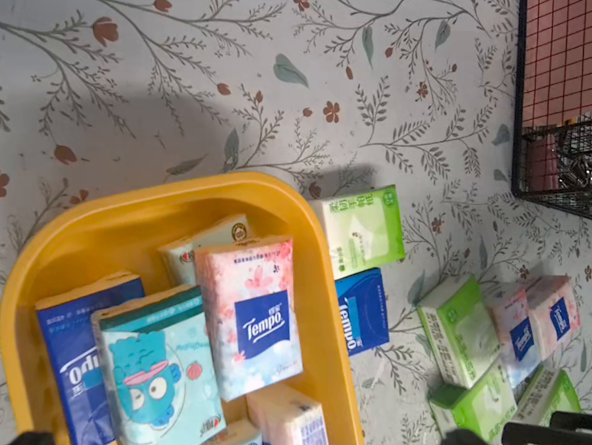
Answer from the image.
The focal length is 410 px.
Operator: Between the yellow storage box at <37, 259> and point <184, 438>, which is nearer the lens?
Robot: The yellow storage box at <37, 259>
Operator: Need depth of point <525, 349> from the camera. Measure in inches. Roughly is fine.
Robot: Around 16 inches
Operator: Now determine: point <559, 434> or point <223, 378>, which is farther from the camera?
Robot: Point <559, 434>
Operator: At what distance from the camera does point <343, 17> appear? Measure in inches. Roughly is fine.
Robot: Around 13 inches
